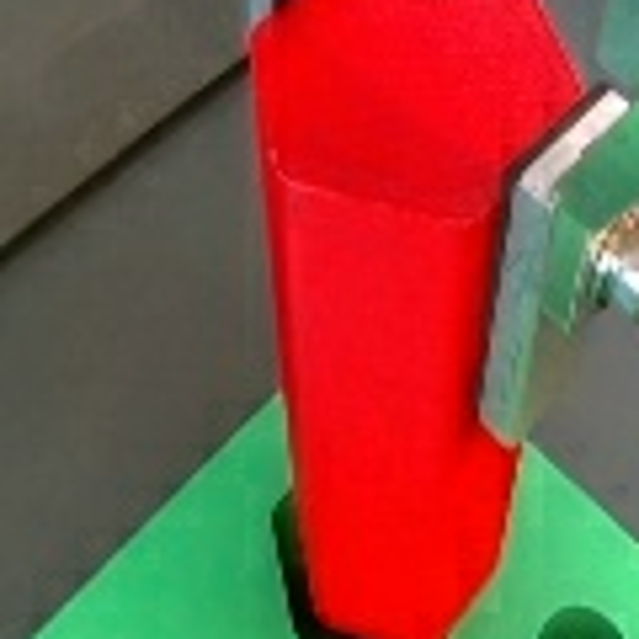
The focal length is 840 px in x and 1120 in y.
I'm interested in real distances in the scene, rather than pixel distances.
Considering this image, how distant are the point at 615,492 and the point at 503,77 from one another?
0.556ft

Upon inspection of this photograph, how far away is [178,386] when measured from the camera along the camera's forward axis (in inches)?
11.51

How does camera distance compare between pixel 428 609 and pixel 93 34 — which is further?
pixel 93 34

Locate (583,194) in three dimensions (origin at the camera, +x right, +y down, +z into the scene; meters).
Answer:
(0.034, -0.012, 0.108)

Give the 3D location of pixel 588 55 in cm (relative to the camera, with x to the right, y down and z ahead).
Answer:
(12.2, -8.9, 38.4)

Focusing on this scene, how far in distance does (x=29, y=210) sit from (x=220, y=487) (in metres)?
0.159

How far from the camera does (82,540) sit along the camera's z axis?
0.856 ft

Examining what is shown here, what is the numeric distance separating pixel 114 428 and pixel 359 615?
134 mm

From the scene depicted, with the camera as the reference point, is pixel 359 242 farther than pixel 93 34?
No

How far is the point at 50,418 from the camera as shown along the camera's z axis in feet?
0.939

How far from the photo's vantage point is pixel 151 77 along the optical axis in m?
0.359

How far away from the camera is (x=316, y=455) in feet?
0.484

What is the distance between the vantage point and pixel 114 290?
0.317 m

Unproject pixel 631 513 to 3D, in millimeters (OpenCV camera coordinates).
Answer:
(100, 47, 261)

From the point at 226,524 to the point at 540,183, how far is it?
12.0cm

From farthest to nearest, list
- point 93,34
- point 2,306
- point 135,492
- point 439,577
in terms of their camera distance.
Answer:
point 93,34, point 2,306, point 135,492, point 439,577

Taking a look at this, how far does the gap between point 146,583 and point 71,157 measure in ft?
0.590

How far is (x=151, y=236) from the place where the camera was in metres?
0.331

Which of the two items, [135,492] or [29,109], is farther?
[29,109]

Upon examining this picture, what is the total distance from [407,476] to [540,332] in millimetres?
35

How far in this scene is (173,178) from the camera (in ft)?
1.143

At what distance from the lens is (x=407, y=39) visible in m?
0.132

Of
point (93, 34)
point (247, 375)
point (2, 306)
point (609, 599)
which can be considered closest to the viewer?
point (609, 599)
